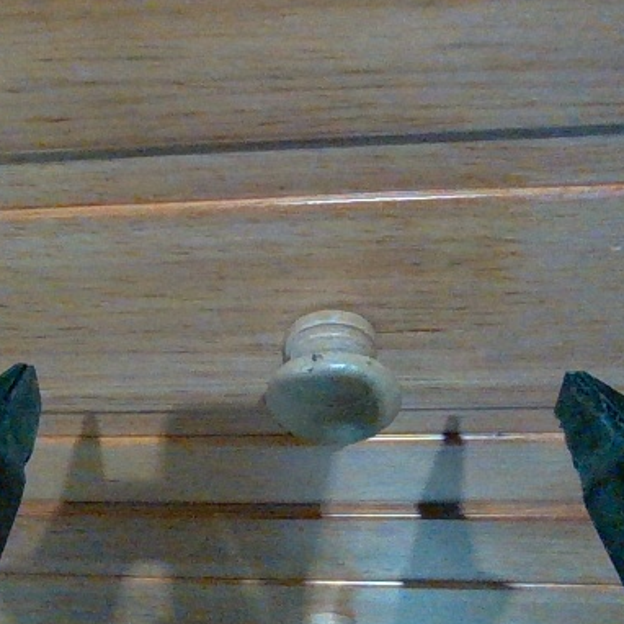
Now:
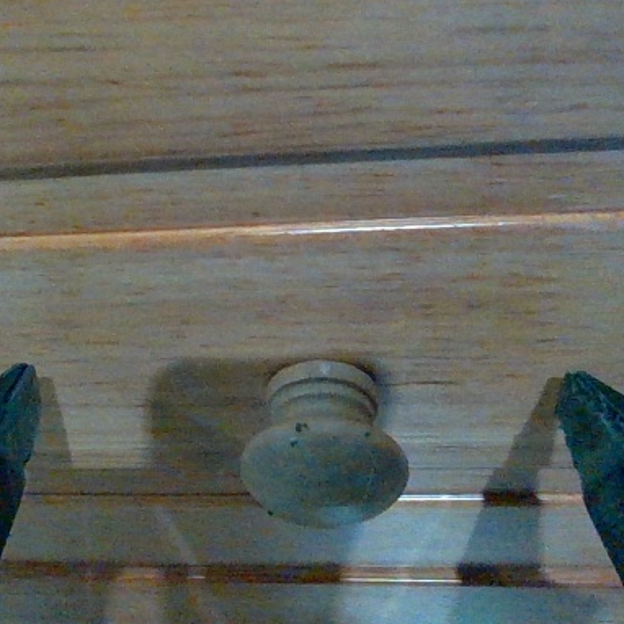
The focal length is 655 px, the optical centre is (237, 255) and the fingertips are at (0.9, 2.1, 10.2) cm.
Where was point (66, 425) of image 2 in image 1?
[115, 371]
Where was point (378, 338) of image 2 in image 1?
[377, 291]
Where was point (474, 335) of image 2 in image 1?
[454, 289]
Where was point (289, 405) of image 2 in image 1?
[306, 344]
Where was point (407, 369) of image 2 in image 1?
[401, 318]
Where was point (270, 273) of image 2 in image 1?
[292, 236]
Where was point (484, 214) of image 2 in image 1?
[460, 188]
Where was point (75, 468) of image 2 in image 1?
[123, 410]
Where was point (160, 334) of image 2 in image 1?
[201, 287]
